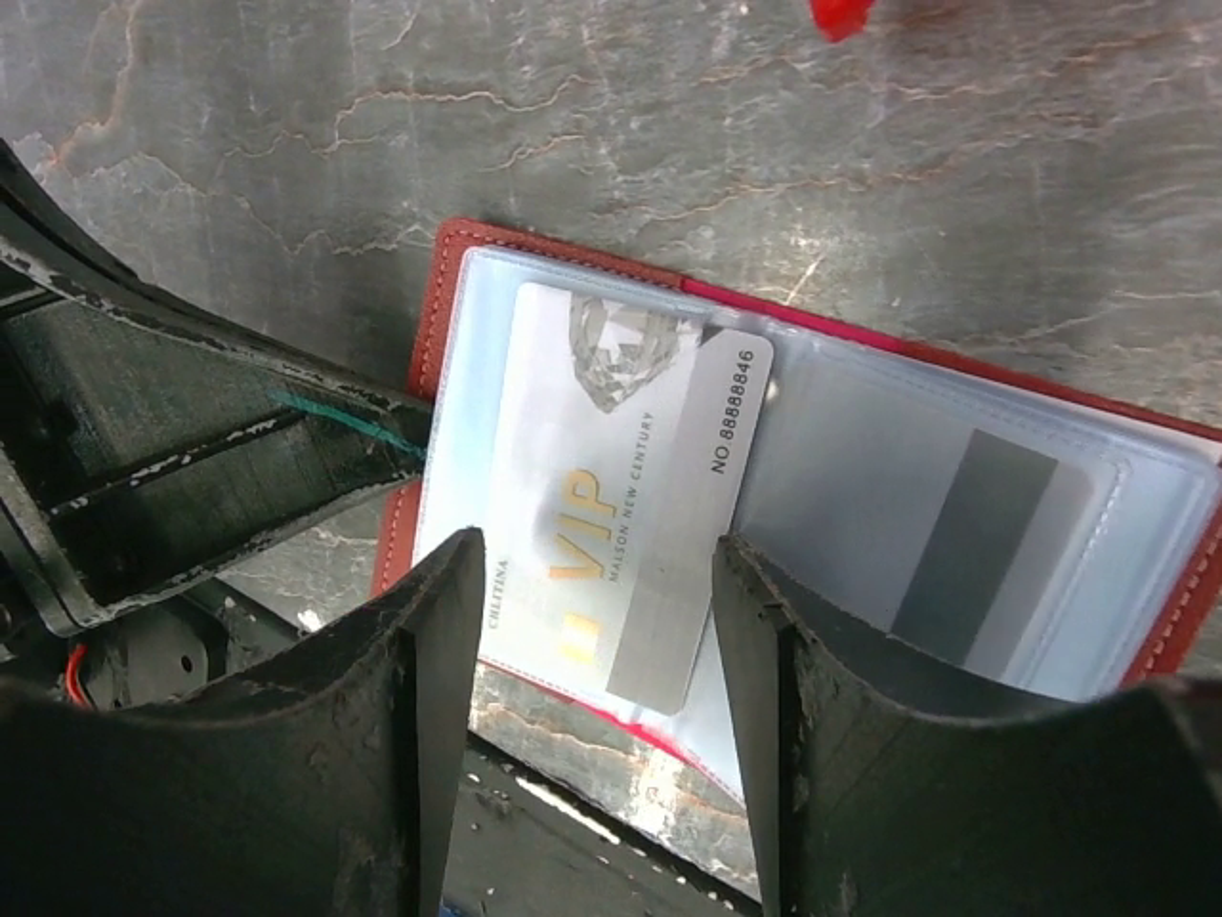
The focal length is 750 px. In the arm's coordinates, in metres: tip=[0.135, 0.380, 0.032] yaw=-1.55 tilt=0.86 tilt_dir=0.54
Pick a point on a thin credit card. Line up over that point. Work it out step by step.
Thin credit card: at (631, 405)
Going straight down, the gripper lands at: (624, 536)
Error right in the picture ≈ 0.003 m
Error up in the picture ≈ 0.028 m
Picture right, in the arm's axes = (cos(yaw), sin(yaw)) = (cos(-1.55), sin(-1.55)) = (0.021, -1.000)
Picture up, in the arm's axes = (-sin(yaw), cos(yaw)) = (1.000, 0.021)
Move = error right × picture right + error up × picture up = 0.003 × (0.021, -1.000) + 0.028 × (1.000, 0.021) = (0.028, -0.002) m
New position = tip + move = (0.135, 0.380) + (0.028, -0.002) = (0.163, 0.378) m
Distance to move = √(0.028² + (-0.002)²) = 0.028 m
Lined up before moving (within 0.02 m)? 0.028 ≥ 0.02, so no
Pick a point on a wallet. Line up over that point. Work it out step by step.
Wallet: at (1020, 524)
Going straight down, the gripper lands at: (624, 536)
Error right in the picture ≈ 0.074 m
Error up in the picture ≈ 0.009 m
Picture right, in the arm's axes = (cos(yaw), sin(yaw)) = (cos(-1.55), sin(-1.55)) = (0.021, -1.000)
Picture up, in the arm's axes = (-sin(yaw), cos(yaw)) = (1.000, 0.021)
Move = error right × picture right + error up × picture up = 0.074 × (0.021, -1.000) + 0.009 × (1.000, 0.021) = (0.011, -0.074) m
New position = tip + move = (0.135, 0.380) + (0.011, -0.074) = (0.146, 0.306) m
Distance to move = √(0.011² + (-0.074)²) = 0.075 m
Lined up before moving (within 0.02 m)? 0.075 ≥ 0.02, so no
